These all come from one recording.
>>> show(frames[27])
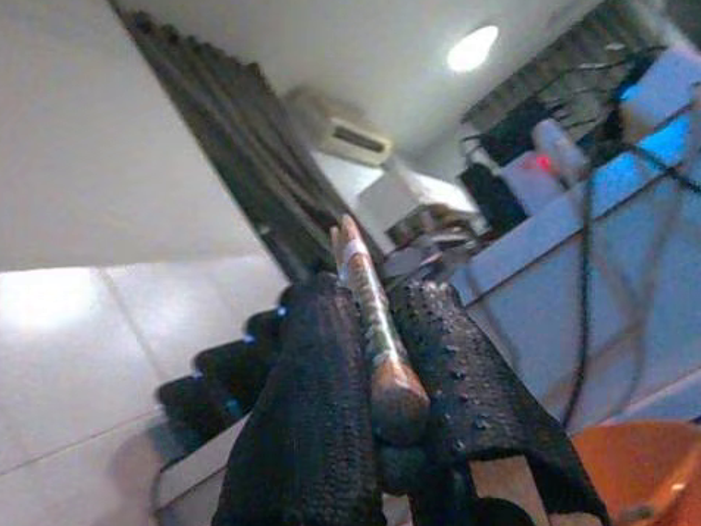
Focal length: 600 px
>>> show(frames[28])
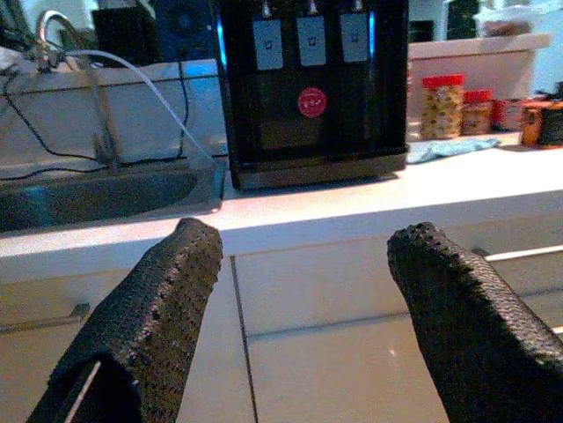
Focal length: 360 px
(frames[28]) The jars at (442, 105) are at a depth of 838 mm.
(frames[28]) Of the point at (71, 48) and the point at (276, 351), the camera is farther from the point at (71, 48).
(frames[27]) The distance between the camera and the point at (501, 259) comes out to 573 mm.
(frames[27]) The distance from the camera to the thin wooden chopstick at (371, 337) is 80 mm.
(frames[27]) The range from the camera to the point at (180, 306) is 1078 mm.
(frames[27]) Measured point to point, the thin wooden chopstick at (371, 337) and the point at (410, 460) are 19 mm apart.
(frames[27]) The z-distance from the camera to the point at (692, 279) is 523 mm.
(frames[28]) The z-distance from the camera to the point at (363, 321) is 488 mm.
